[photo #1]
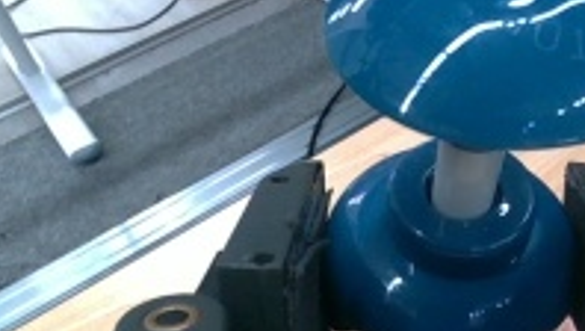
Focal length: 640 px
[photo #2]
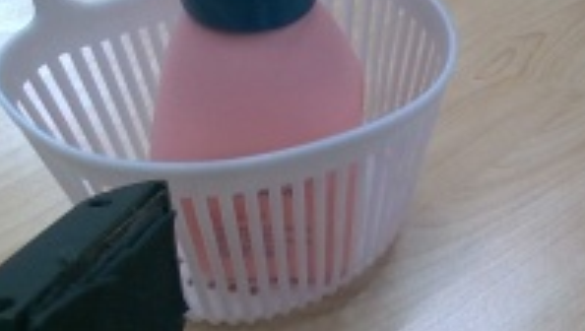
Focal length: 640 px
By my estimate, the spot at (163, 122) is 0.210 m from the camera.
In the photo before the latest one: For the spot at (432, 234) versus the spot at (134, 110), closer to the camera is the spot at (432, 234).
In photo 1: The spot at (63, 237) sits 1.326 m from the camera.
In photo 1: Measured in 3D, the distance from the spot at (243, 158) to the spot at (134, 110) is 0.316 m.
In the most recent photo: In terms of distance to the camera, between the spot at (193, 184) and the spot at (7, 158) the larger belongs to the spot at (7, 158).
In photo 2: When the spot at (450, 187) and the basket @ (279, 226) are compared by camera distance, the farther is the spot at (450, 187).
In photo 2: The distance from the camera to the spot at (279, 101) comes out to 0.189 m.
